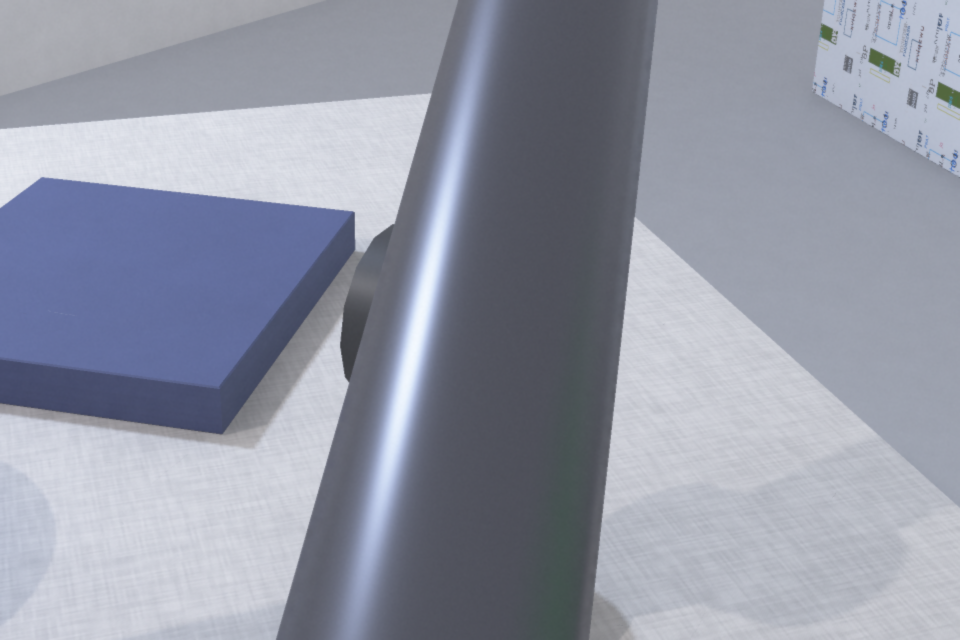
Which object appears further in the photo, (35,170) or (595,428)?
(35,170)

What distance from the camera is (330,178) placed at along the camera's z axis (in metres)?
0.980

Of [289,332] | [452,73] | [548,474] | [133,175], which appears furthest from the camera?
[133,175]

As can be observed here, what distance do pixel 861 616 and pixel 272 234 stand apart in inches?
16.02

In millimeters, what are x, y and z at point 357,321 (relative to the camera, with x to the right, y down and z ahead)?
(-42, 1, 498)

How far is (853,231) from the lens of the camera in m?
2.783

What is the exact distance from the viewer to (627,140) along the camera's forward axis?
30.5cm

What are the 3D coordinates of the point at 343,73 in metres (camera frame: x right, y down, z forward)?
(-0.338, -0.610, 3.583)

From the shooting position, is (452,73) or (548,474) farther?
(452,73)

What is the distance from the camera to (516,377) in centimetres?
24.2

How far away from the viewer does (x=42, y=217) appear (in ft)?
2.764

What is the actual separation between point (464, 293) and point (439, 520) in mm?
50

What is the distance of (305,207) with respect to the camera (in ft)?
2.843

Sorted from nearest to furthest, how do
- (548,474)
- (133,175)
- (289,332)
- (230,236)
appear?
(548,474) → (289,332) → (230,236) → (133,175)

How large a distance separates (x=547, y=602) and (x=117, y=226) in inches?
25.99

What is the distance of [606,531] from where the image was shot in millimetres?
623

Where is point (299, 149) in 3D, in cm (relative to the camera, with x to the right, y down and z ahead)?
(-12.8, -12.1, 102.8)

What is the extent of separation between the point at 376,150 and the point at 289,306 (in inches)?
11.58

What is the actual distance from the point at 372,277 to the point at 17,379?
273 mm

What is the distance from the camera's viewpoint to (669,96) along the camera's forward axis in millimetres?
3491

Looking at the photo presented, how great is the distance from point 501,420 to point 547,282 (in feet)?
0.116

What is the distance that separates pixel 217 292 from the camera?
761 mm

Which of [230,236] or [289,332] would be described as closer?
[289,332]
